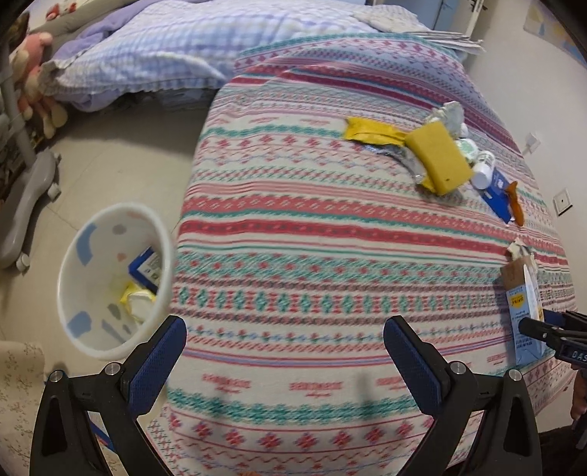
The estimated distance from the bed at pixel (312, 237) to the white bin at pixel (101, 283) is 310 millimeters.
The z-distance from the camera to the white bin at pixel (101, 283) is 262 millimeters.
The bed at pixel (312, 237) and the spot at pixel (436, 81) differ in depth, and the closer of them is the bed at pixel (312, 237).
Depth comparison of the spot at pixel (487, 304) and the spot at pixel (102, 186): the farther is the spot at pixel (102, 186).
